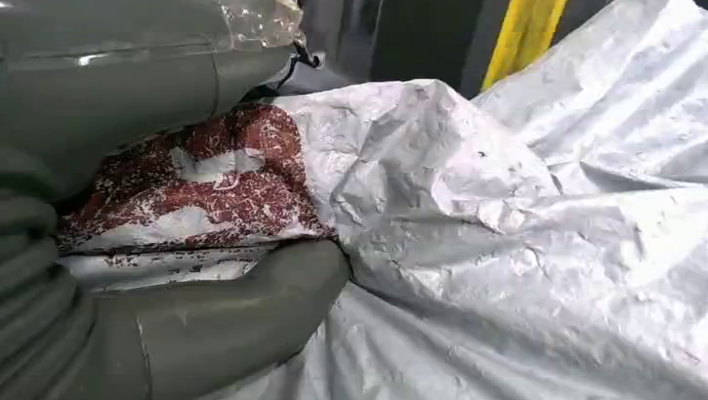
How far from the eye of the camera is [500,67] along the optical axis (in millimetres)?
184

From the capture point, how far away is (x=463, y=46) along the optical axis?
0.187 metres

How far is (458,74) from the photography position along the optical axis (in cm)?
19.1

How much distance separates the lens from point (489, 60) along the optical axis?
18.4 centimetres

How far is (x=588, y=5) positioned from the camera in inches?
6.40

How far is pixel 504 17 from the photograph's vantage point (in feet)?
0.578

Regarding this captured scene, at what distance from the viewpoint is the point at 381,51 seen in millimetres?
203

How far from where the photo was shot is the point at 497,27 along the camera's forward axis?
0.179 meters
